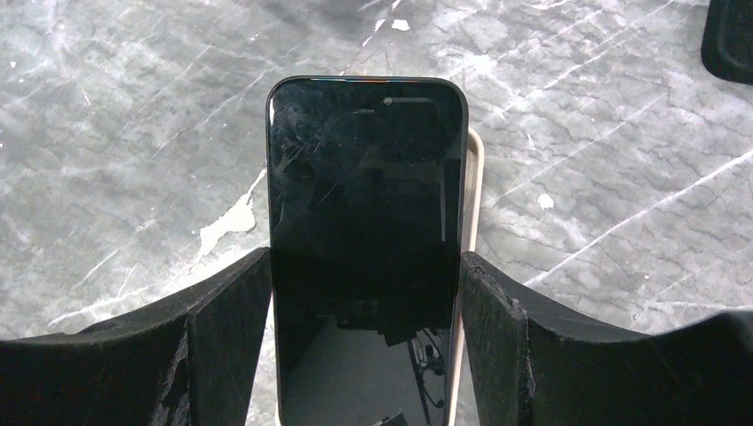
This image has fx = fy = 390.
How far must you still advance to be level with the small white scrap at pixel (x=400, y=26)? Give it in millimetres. 114 millimetres
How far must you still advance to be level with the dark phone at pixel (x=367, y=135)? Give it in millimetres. 18 millimetres
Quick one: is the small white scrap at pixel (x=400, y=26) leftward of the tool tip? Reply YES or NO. NO
